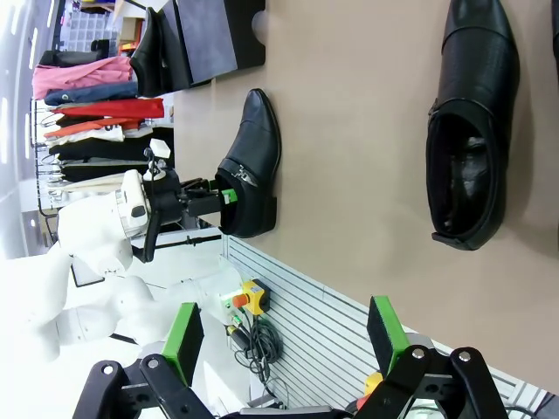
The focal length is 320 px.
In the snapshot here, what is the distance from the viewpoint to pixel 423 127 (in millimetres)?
336

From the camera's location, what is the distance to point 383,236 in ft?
1.334

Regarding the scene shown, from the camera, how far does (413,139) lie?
34.8 cm

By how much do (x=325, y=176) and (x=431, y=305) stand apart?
24.4 centimetres

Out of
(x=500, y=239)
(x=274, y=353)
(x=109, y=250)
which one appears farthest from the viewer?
(x=274, y=353)

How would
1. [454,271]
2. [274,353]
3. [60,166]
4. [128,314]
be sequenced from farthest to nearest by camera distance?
1. [60,166]
2. [274,353]
3. [128,314]
4. [454,271]

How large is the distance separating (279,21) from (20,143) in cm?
682.7

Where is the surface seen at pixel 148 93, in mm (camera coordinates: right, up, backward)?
(-355, 325, -761)

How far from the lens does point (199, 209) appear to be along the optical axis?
0.545 m

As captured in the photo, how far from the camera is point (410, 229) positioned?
0.372m

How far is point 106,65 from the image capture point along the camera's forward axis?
164.2 cm

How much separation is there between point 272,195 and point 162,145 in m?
0.219

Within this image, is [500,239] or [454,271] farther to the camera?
[454,271]

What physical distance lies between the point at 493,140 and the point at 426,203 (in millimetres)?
153

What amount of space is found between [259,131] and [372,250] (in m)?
0.281

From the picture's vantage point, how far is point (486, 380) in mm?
77

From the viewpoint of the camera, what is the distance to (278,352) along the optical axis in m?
0.921

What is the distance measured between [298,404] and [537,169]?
3.050 ft

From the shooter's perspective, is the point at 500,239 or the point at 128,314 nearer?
the point at 500,239

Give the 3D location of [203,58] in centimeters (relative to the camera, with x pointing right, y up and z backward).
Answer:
(-16.4, 33.4, -60.6)

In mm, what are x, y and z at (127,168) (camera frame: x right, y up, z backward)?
(-1010, 309, -1916)

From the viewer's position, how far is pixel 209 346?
119.5cm
